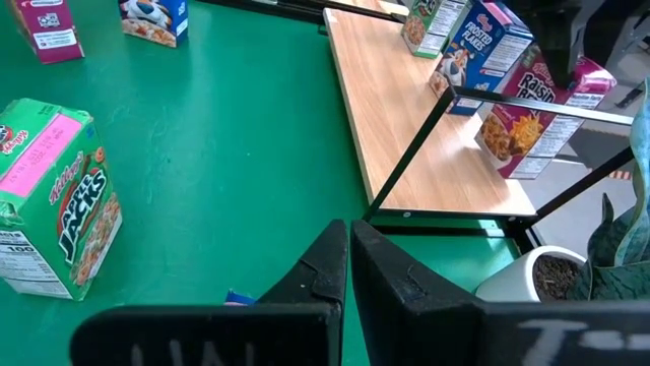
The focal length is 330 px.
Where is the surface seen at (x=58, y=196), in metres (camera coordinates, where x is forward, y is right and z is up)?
(0.181, -0.146, -0.008)

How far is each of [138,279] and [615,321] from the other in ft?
0.957

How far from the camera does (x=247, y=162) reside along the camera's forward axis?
1.181ft

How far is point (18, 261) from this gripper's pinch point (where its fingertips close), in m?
0.200

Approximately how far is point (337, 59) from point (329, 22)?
0.100m

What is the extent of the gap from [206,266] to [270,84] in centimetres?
27.2

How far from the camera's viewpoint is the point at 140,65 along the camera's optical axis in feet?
1.359

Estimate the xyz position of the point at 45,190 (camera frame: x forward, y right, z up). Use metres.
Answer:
(0.169, -0.143, -0.004)

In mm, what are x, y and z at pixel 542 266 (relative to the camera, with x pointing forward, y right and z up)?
(286, 191, -74)

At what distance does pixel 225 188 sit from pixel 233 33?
0.301 metres

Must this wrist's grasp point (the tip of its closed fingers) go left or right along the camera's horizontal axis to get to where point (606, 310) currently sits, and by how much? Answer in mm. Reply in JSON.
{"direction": "right", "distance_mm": 20}

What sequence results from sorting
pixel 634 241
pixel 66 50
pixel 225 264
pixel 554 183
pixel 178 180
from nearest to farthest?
pixel 634 241 < pixel 225 264 < pixel 178 180 < pixel 66 50 < pixel 554 183

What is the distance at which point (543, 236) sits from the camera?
38.5 cm

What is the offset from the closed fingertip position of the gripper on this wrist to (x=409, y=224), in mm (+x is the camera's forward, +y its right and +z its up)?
(252, 84, -27)

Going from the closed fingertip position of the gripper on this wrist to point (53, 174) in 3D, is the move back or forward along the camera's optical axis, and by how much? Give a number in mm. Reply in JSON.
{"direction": "forward", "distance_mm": 64}

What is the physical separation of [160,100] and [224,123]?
0.079 meters

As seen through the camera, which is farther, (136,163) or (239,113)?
(239,113)

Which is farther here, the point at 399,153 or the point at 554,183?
the point at 554,183

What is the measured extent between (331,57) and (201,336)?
0.552 m

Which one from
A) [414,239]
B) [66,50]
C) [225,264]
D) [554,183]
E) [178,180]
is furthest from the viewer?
[554,183]

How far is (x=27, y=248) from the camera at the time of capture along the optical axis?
0.568 ft

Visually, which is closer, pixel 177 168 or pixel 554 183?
pixel 177 168

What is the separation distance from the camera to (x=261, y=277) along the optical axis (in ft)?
0.936

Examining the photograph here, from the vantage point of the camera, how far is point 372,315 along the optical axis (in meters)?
0.078

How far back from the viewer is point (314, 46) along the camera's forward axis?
54.9cm

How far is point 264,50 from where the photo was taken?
0.504 metres

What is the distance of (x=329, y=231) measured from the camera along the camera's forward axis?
9.5cm
